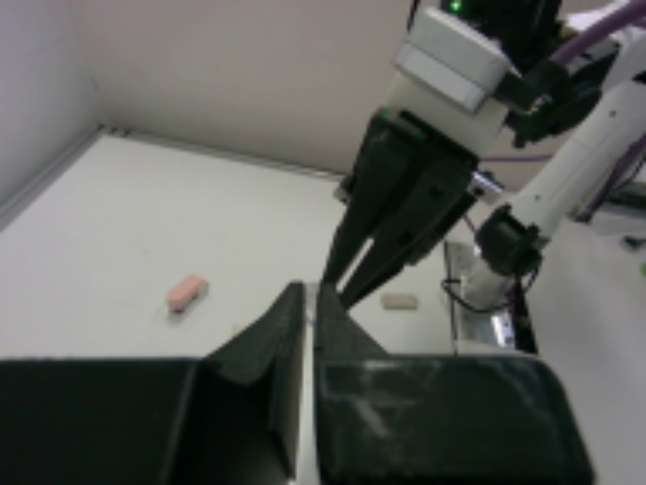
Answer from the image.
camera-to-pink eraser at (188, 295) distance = 523 millimeters
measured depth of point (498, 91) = 156 millimeters
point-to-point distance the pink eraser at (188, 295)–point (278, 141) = 458 millimeters
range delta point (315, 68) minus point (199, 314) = 202 millimeters
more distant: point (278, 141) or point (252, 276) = Point (278, 141)
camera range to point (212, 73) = 770 millimeters
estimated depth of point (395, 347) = 553 millimeters
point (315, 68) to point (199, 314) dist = 499 millimeters
